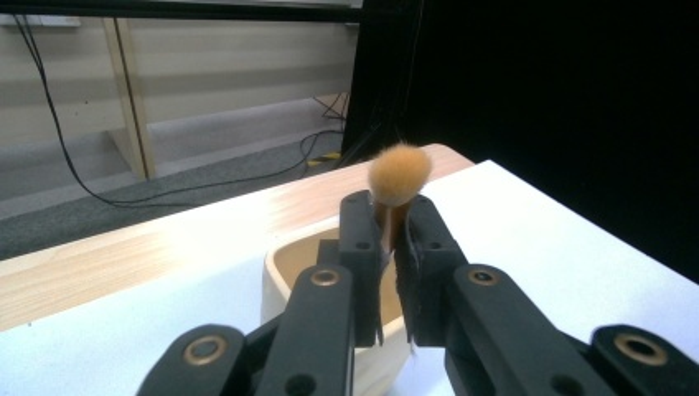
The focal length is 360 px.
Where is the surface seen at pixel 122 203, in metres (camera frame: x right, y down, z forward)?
(-0.839, 0.023, 1.318)

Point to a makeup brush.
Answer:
(398, 177)

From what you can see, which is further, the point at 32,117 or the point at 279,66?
the point at 279,66

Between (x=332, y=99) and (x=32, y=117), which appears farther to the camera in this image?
(x=332, y=99)

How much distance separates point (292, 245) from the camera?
0.22 meters

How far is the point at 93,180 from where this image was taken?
1379 mm

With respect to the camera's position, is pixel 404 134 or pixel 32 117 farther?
pixel 404 134

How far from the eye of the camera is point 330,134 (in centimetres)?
204.2

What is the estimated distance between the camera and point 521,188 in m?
0.54

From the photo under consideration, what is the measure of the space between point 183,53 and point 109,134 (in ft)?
1.81

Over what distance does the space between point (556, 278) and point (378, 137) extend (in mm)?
1238

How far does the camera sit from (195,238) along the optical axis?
374mm

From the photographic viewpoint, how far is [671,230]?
90.6 cm

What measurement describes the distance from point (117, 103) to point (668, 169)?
1.61m

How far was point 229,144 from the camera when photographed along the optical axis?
170.6 cm

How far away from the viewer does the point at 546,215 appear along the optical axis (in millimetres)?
495

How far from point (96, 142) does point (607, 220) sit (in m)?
1.89

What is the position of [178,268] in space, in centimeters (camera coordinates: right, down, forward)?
(-16.3, 6.8, 34.2)
